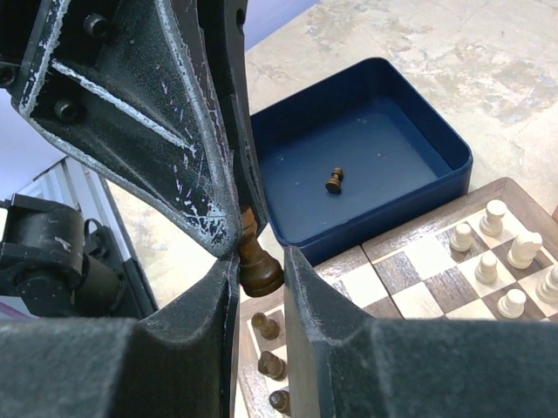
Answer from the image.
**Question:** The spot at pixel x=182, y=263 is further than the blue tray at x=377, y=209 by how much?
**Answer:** 10.2 cm.

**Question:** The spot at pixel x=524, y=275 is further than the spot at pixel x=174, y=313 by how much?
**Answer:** 20.8 cm.

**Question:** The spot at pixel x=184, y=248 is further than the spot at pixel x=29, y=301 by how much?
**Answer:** 11.8 cm.

